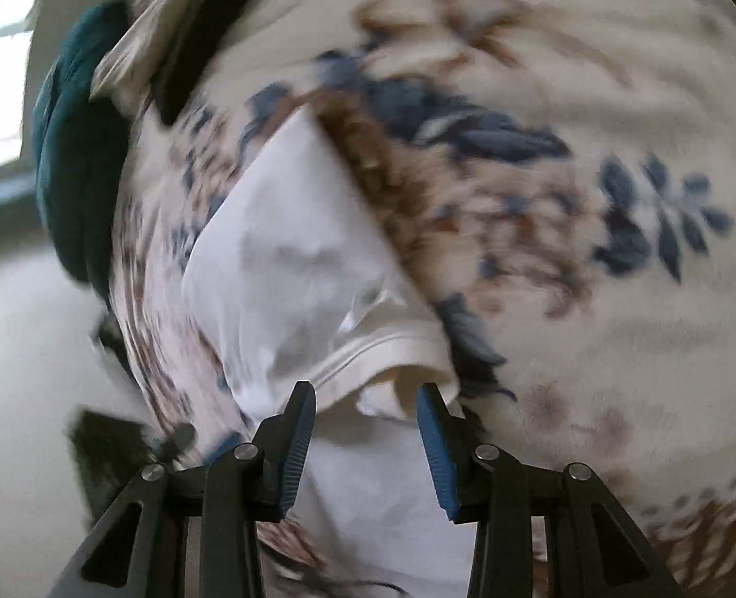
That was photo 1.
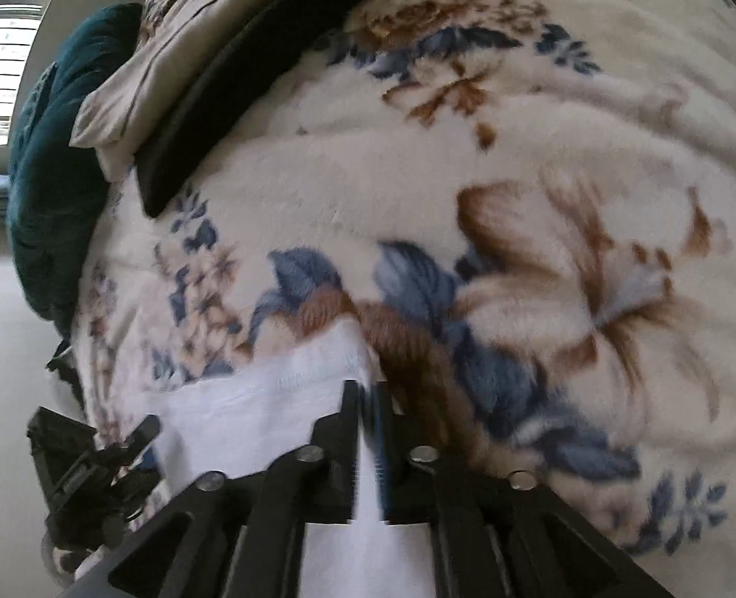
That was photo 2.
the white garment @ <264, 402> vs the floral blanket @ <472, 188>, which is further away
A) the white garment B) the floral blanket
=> A
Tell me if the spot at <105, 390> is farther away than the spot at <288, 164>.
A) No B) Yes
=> B
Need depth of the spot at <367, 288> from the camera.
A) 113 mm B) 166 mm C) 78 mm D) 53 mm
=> B
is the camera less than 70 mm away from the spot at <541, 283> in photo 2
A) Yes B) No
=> B
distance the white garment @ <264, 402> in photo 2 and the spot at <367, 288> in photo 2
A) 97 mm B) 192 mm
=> A
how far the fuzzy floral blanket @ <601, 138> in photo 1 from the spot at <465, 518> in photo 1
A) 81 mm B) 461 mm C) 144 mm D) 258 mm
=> C
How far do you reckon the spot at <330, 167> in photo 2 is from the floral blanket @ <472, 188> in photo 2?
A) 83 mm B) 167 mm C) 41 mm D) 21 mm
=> A
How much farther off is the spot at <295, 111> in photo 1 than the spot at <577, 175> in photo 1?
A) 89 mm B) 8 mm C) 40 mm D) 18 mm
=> A
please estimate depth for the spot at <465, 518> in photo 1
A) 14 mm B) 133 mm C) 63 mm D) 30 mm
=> C
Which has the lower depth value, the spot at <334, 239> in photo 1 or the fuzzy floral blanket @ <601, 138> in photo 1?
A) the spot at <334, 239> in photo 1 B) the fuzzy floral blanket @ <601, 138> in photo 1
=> B
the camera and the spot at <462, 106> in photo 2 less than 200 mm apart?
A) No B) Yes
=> B
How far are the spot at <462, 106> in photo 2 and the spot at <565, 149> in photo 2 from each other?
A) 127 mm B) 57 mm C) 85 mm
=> B
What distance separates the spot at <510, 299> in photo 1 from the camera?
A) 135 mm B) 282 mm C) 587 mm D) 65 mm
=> A
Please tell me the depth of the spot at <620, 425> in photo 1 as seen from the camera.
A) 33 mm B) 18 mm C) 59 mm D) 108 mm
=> D
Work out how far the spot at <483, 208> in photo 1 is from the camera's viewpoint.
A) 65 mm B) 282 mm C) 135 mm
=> C
